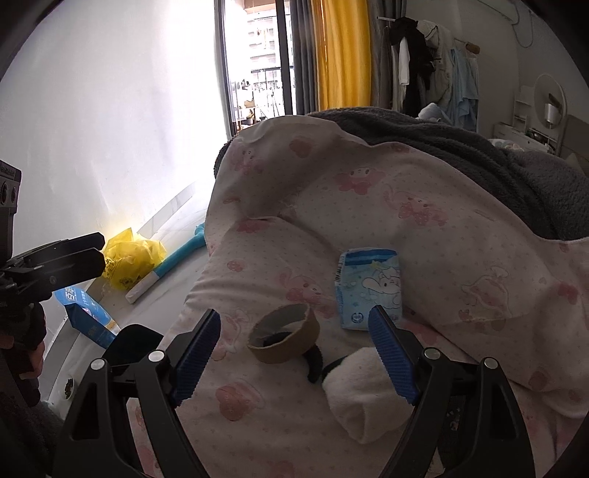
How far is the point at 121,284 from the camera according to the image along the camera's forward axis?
0.783m

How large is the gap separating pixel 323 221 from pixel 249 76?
8.872 feet

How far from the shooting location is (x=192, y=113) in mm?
1395

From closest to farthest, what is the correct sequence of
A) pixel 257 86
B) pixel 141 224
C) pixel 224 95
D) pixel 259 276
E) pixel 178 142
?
pixel 259 276 → pixel 141 224 → pixel 178 142 → pixel 224 95 → pixel 257 86

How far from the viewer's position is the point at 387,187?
233mm

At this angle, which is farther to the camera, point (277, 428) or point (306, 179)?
point (306, 179)

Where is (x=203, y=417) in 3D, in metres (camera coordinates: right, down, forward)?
(-0.066, 0.122, 0.120)

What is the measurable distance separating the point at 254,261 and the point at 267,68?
2781 mm

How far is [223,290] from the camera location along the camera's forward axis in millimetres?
235

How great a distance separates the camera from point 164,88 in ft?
3.351

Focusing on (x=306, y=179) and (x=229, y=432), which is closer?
(x=229, y=432)

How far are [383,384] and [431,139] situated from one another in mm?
304

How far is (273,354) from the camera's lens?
147mm

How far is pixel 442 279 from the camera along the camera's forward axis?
169 millimetres

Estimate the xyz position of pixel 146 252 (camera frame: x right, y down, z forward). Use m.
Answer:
(-0.649, 0.019, 0.844)

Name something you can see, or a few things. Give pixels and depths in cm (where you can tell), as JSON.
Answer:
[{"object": "light blue tissue packet", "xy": [370, 291], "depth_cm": 19.4}, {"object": "dark grey blanket", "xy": [497, 162]}, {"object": "pink quilt", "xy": [423, 228], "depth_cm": 18.7}, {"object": "white sock", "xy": [355, 395], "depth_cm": 9.9}, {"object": "brown cardboard tape ring", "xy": [284, 336]}, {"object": "blue snack bag", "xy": [87, 313]}]

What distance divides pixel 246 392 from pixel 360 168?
10.87 inches

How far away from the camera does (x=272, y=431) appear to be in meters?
0.115
